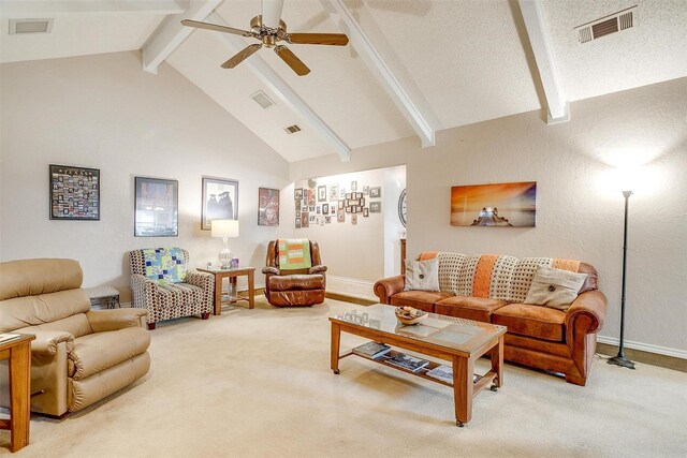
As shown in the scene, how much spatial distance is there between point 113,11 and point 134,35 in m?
1.05

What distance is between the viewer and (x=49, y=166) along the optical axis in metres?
4.04

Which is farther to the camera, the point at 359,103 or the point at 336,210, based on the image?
the point at 336,210

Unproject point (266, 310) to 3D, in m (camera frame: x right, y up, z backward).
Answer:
(-1.14, -1.21, -5.04)

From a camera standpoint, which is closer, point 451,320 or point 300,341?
point 451,320

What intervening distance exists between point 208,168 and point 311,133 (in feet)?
5.92

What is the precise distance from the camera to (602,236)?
3443 mm

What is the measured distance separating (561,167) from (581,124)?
0.46m

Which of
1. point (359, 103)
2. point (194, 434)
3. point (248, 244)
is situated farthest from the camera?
point (248, 244)

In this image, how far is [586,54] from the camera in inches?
122

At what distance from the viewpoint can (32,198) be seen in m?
3.93

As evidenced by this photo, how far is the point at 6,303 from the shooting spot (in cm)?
234

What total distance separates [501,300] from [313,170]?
4.07 m

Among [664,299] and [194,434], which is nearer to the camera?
[194,434]

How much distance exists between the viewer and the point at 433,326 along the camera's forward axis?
2668mm

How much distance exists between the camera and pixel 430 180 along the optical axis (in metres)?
4.78

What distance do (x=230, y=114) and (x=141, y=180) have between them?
6.24ft

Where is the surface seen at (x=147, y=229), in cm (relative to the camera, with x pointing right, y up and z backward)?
(-283, 0, -490)

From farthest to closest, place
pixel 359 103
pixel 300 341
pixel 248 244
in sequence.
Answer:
pixel 248 244
pixel 359 103
pixel 300 341

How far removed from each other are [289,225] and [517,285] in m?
4.58

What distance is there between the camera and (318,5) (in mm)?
3553

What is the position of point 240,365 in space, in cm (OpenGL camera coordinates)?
(-91, -121, -301)

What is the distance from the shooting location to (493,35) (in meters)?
3.21
